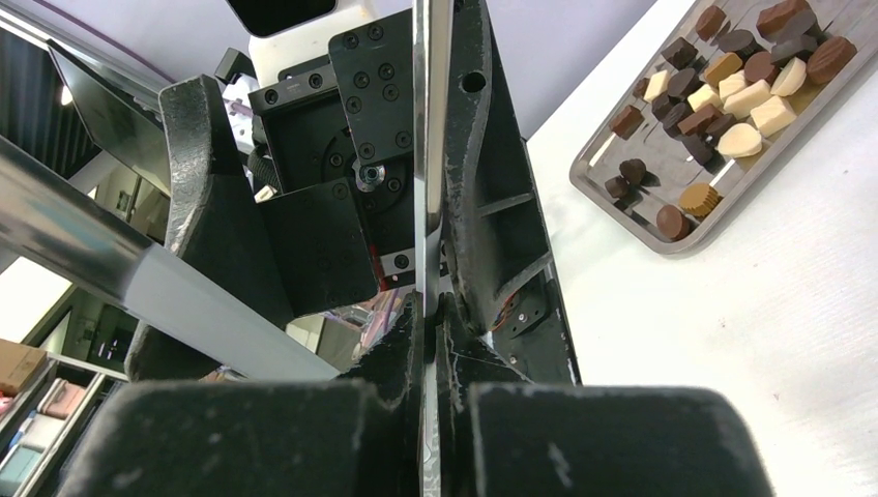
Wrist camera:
The remaining forward travel before the fingers are even with the brown oval chocolate at pixel (760, 69) is 30.0 cm.
The brown oval chocolate at pixel (760, 69) lies to the gripper's right.
